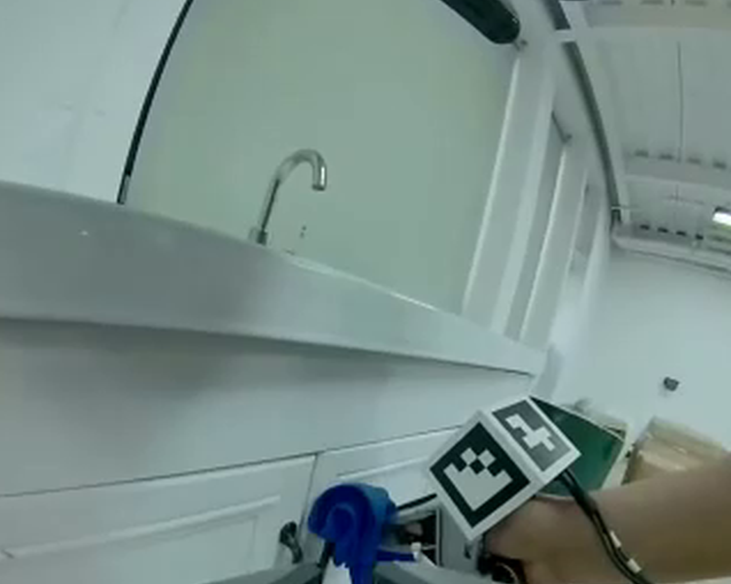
Find out if the cloth seen at (350, 518) is farther than 4 inches from the camera
(Y/N)
=> Y.
Find out if the white countertop seen at (79, 277) is farther than 3 inches from the camera
(Y/N)
=> Y.
Find out if pixel (283, 95) is farther than 20 inches from the camera
(Y/N)
=> Y.
